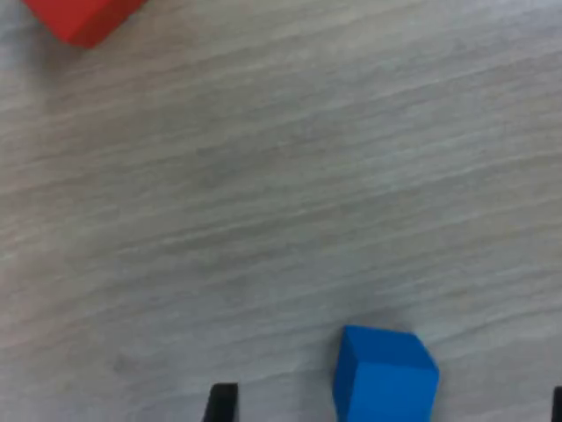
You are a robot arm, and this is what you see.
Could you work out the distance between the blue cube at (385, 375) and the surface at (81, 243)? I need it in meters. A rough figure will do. 0.10
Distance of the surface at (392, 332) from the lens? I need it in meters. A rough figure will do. 0.18
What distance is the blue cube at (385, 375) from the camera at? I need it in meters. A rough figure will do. 0.16
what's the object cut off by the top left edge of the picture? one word block
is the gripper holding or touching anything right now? no, nothing
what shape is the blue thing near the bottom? roughly a cube
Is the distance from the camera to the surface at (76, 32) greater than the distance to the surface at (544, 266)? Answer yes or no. no
